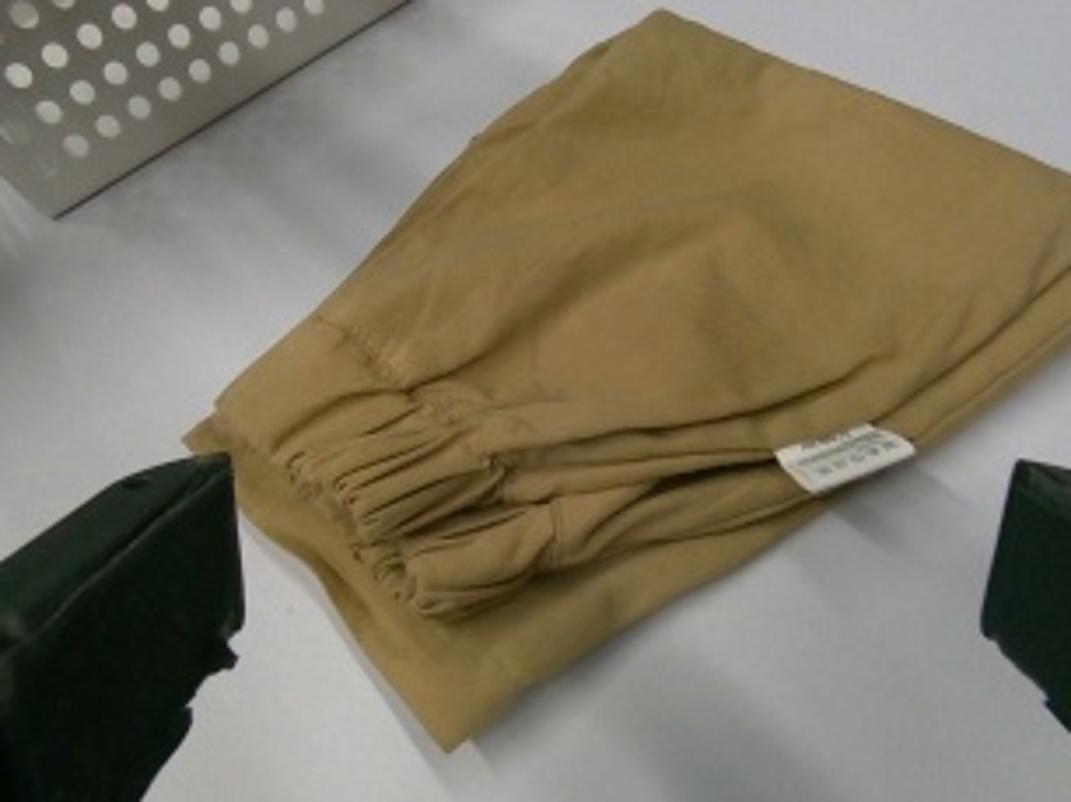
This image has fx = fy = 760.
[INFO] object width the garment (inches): 9
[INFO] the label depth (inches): 7
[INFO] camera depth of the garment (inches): 8
